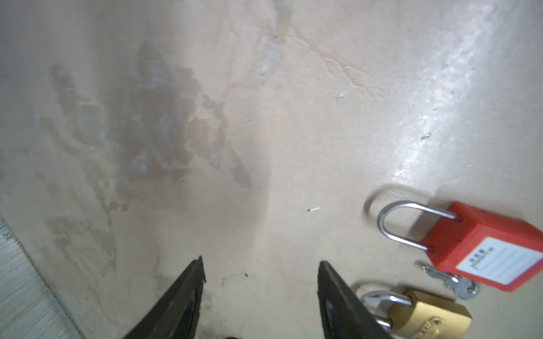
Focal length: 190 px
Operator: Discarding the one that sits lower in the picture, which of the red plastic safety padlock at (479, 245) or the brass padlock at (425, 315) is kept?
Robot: the red plastic safety padlock
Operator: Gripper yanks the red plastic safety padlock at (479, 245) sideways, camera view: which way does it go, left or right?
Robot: left
